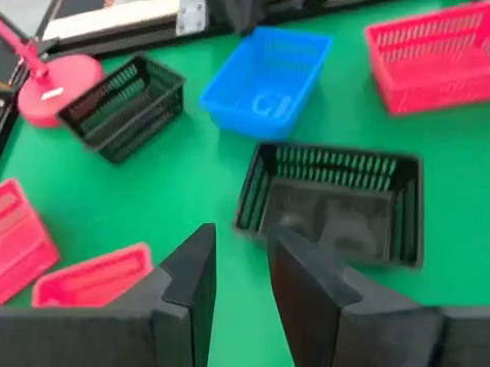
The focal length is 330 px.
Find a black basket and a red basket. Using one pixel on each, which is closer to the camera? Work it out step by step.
Black basket: pixel (343, 193), depth ≈ 35.5 cm
Red basket: pixel (454, 57), depth ≈ 42.1 cm
Compare the depths: 35.5 < 42.1
Answer: black basket
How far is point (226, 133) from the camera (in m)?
0.44
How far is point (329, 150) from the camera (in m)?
0.33
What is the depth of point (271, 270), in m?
0.10
